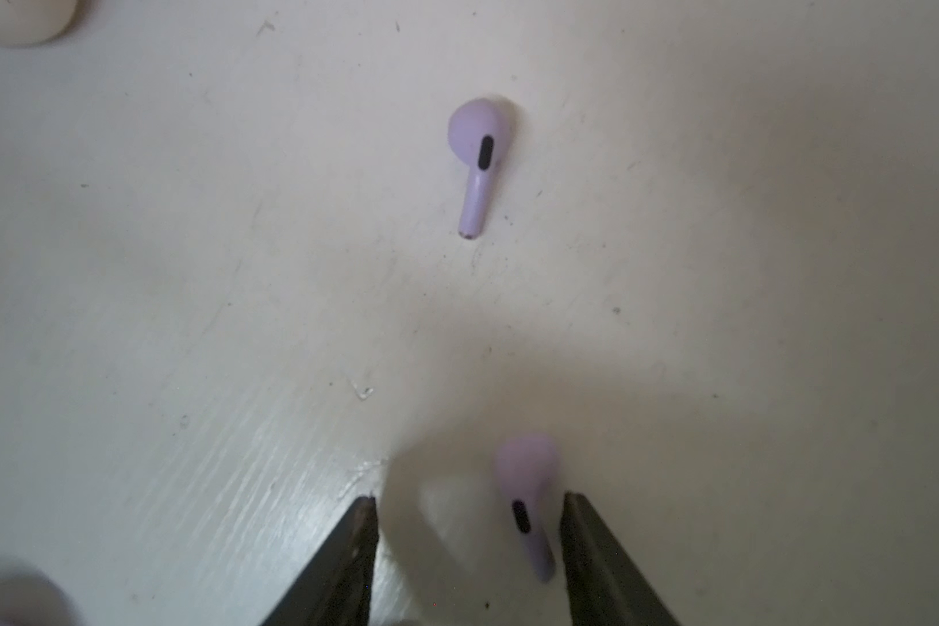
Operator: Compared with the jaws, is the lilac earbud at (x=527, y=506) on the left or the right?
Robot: Hmm, right.
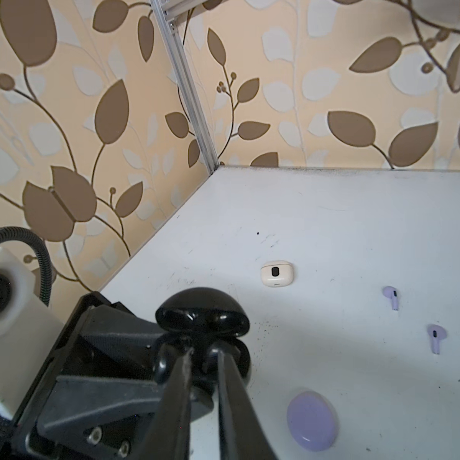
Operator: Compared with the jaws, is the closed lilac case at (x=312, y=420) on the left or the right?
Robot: Hmm, right.
